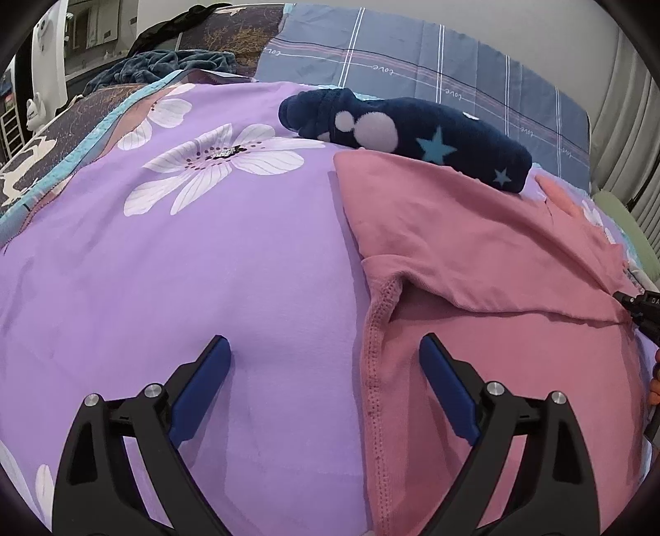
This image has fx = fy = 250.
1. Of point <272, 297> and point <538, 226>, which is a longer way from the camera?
Point <538, 226>
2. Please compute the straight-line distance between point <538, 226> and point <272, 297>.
25.8 centimetres
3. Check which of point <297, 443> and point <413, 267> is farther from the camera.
Point <413, 267>
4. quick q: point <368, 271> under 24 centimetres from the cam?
Yes
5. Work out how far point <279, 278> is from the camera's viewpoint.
14.0 centimetres
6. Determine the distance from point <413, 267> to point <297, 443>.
10.3 centimetres
